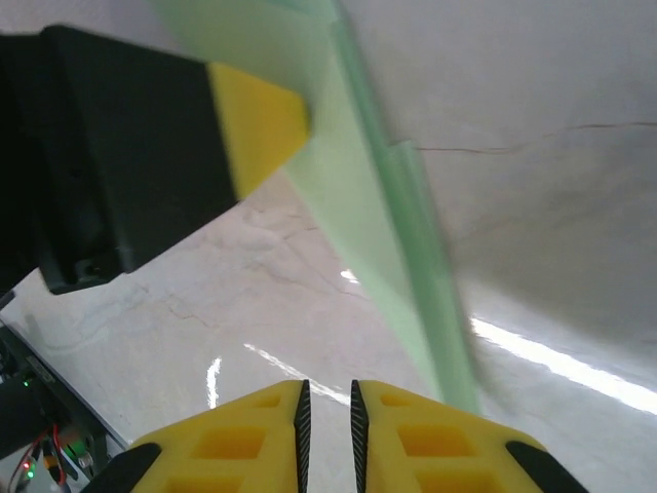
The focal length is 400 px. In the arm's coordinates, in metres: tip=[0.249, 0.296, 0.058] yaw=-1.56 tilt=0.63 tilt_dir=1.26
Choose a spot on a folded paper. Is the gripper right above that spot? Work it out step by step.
Folded paper: at (395, 236)
Spot straight below the gripper: (415, 321)
Error right in the picture ≈ -0.008 m
Error up in the picture ≈ 0.027 m
Picture right, in the arm's axes = (cos(yaw), sin(yaw)) = (cos(-1.56), sin(-1.56)) = (0.011, -1.000)
Picture up, in the arm's axes = (-sin(yaw), cos(yaw)) = (1.000, 0.011)
Move = error right × picture right + error up × picture up = -0.008 × (0.011, -1.000) + 0.027 × (1.000, 0.011) = (0.027, 0.008) m
New position = tip + move = (0.249, 0.296) + (0.027, 0.008) = (0.276, 0.304) m
Length of the move = √(0.027² + 0.008²) = 0.028 m
Lined up (within 0.02 m)? 0.028 ≥ 0.02, so no
